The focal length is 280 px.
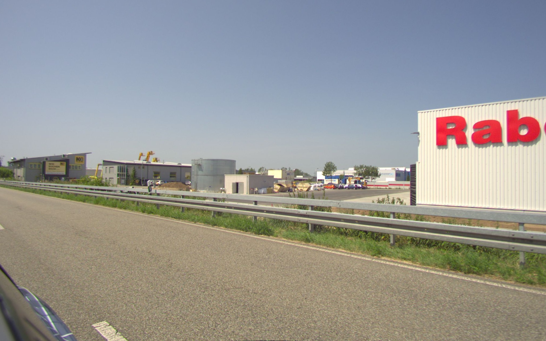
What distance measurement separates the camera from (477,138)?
20682 mm

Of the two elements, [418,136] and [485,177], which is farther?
[418,136]

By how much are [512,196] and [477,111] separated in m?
6.24

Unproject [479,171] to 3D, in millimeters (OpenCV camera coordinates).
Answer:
(15352, 145, 20651)

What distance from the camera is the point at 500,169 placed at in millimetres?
19942

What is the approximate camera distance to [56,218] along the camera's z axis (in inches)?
401

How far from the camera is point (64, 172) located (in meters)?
70.8

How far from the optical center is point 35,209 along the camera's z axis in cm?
1310

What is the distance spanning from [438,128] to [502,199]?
647 centimetres

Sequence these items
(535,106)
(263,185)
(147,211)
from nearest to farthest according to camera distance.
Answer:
(147,211), (535,106), (263,185)

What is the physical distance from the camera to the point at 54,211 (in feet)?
39.7

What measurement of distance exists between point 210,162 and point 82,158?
37.4 metres

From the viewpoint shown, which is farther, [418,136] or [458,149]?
[418,136]

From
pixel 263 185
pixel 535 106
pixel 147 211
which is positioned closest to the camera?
pixel 147 211

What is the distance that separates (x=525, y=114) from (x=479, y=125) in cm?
253

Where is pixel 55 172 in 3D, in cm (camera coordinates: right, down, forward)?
(-5214, 69, 6931)

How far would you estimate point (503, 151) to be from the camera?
1986cm

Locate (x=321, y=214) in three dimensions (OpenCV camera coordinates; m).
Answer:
(1.62, 1.34, 8.81)

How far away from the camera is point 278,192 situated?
68.0 metres

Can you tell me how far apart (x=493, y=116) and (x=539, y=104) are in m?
2.41

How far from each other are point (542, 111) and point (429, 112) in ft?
21.5

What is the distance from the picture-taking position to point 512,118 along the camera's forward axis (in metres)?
19.5
